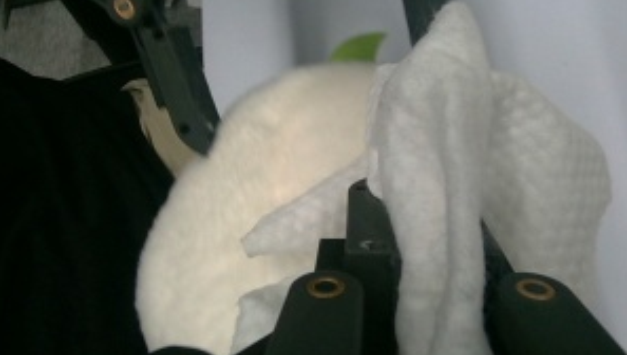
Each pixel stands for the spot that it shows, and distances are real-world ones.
From the spot at column 300, row 229 to the spot at column 383, row 43 it is 6.3 in.
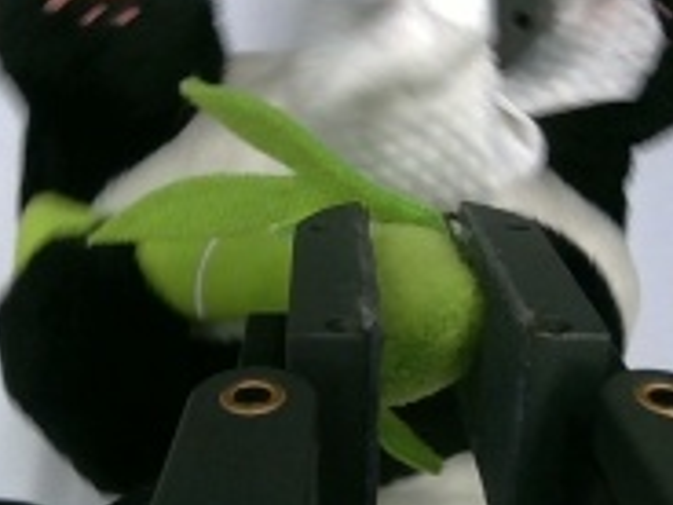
From the spot at column 360, row 261 to the spot at column 652, row 64 it is 3.5 in.
